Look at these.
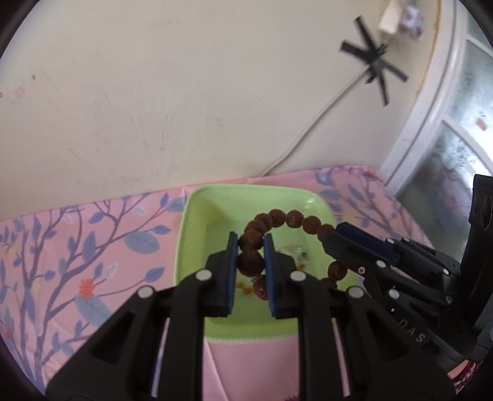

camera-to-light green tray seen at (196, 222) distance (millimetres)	220
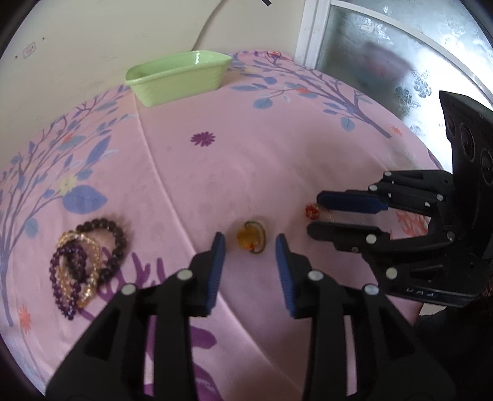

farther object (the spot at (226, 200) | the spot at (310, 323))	spot at (226, 200)
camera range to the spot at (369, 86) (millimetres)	427
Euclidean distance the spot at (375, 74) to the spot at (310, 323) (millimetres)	623
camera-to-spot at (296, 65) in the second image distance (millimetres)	455
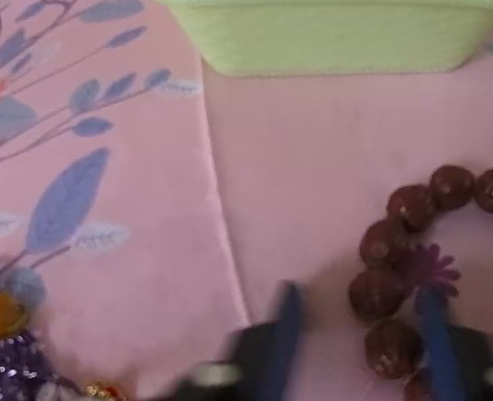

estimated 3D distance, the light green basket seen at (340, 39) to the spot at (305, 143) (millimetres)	49
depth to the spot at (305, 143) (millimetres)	169
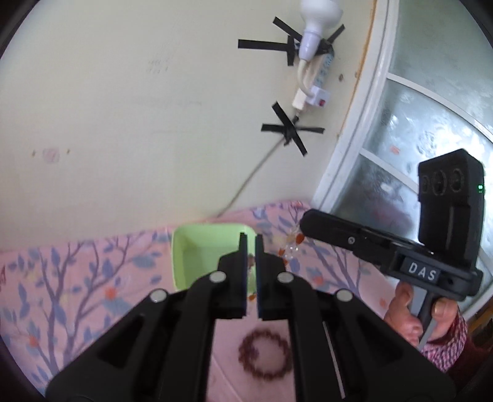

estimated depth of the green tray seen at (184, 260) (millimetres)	359
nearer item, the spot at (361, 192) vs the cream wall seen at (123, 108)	cream wall seen at (123, 108)
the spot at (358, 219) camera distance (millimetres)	587
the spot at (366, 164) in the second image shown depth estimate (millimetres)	198
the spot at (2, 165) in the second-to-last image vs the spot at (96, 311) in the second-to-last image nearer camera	spot at (96, 311) in the second-to-last image
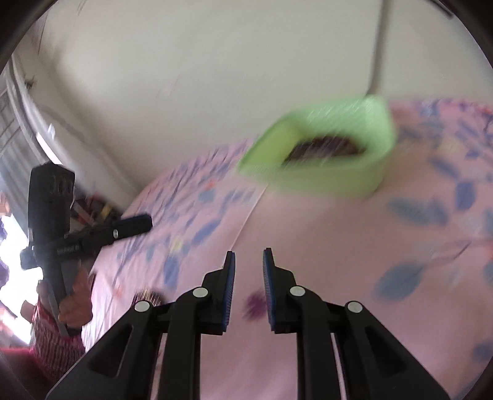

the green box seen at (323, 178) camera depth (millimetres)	157
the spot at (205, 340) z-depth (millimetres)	145
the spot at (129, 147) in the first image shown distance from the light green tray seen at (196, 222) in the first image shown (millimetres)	125
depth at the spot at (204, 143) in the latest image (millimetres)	458
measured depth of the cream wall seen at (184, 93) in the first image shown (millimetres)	174
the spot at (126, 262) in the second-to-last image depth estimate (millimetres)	307
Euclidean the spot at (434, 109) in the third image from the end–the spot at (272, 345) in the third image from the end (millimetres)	133
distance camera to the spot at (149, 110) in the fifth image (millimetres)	409
